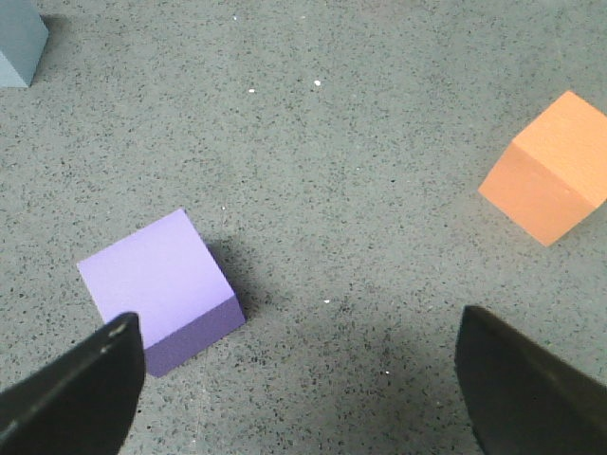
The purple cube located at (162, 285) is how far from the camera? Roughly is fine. ~24 centimeters
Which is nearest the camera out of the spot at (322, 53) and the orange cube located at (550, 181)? The orange cube located at (550, 181)
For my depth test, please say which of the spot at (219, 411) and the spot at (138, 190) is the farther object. The spot at (138, 190)
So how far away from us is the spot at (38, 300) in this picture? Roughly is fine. ~30 centimeters
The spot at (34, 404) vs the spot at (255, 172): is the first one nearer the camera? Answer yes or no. Yes
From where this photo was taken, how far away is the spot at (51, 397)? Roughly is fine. ~8 centimeters
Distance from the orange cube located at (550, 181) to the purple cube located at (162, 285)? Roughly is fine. ~23 centimeters
